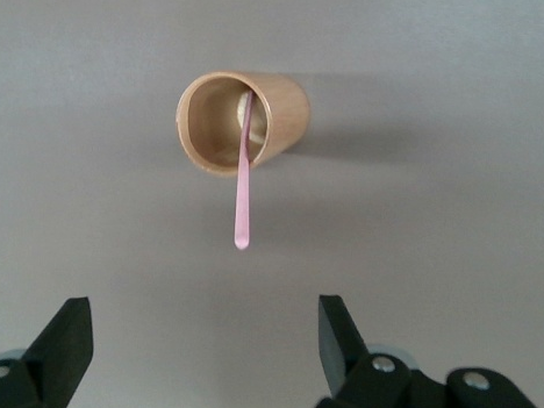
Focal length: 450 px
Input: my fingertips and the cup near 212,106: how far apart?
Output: Around 26.6cm
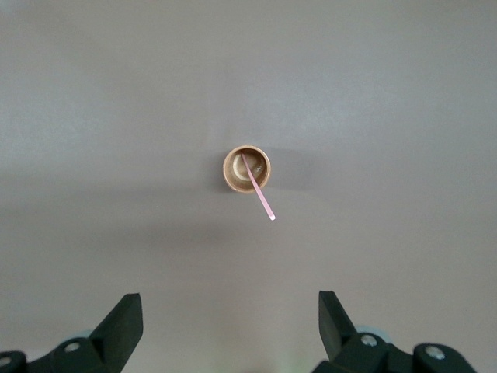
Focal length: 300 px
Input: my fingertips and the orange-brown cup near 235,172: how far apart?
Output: Around 43.8cm
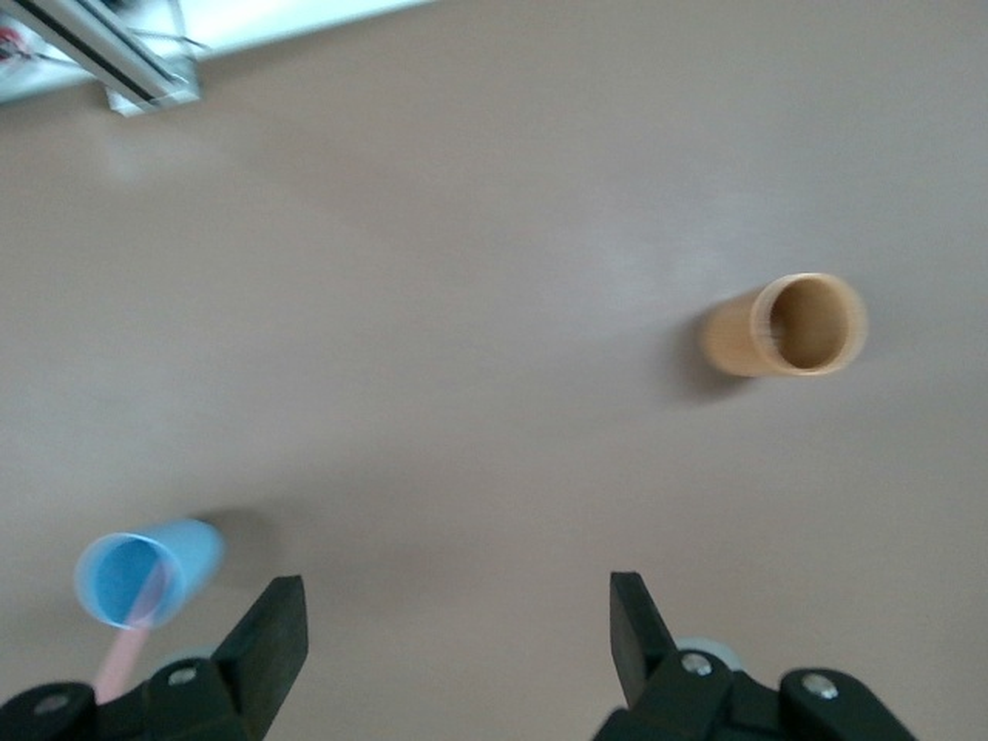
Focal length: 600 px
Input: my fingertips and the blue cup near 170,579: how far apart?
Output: Around 43.3cm
